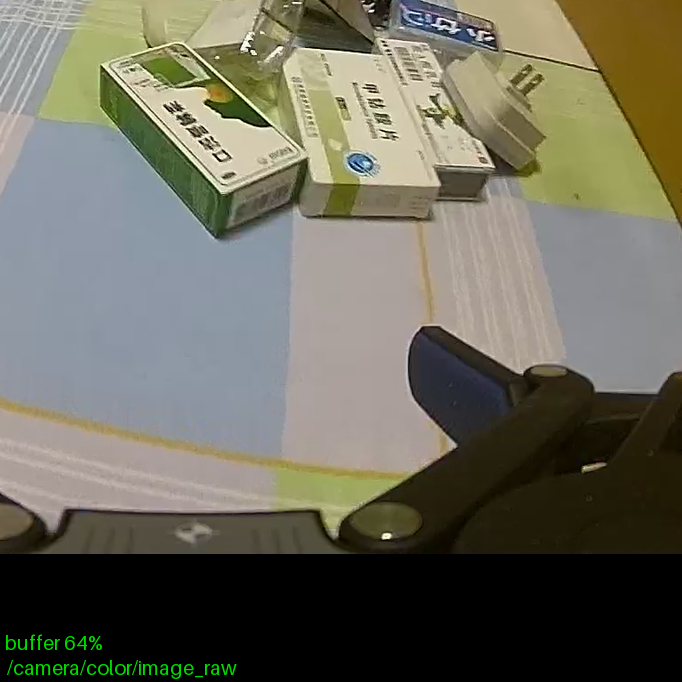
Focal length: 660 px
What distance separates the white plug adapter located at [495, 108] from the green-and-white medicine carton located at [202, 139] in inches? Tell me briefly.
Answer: Close to 6.7 inches.
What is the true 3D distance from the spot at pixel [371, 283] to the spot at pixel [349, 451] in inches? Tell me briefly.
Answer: Roughly 3.5 inches.
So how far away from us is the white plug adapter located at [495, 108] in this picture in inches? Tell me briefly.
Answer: It's roughly 14.4 inches from the lens.
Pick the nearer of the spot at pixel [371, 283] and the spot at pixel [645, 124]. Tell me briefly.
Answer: The spot at pixel [371, 283], by the look of it.
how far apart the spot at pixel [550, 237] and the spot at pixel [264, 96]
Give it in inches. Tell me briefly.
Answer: Just about 7.5 inches.
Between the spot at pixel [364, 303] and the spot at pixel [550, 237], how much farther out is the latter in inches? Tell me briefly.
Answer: Roughly 2.5 inches farther from the camera.
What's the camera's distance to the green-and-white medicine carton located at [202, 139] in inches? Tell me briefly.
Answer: 12.1 inches or so.
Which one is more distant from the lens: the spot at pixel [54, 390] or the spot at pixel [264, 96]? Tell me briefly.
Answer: That's the spot at pixel [264, 96].
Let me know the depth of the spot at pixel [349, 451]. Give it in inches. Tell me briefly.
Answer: Approximately 10.5 inches.
